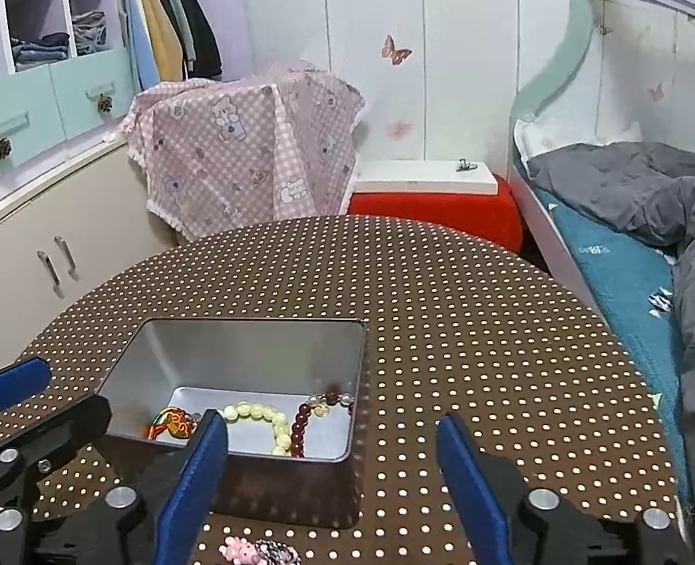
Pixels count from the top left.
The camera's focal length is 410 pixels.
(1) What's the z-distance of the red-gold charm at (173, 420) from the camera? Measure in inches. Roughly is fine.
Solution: About 9 inches
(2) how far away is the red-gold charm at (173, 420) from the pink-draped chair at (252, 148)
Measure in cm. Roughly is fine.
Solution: About 95 centimeters
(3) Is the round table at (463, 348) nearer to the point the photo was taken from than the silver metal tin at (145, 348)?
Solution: Nope
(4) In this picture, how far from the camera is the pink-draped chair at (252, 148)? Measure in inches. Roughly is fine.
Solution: About 42 inches
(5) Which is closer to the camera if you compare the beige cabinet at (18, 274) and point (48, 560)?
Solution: Point (48, 560)
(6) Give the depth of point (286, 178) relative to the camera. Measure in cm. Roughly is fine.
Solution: About 105 centimeters
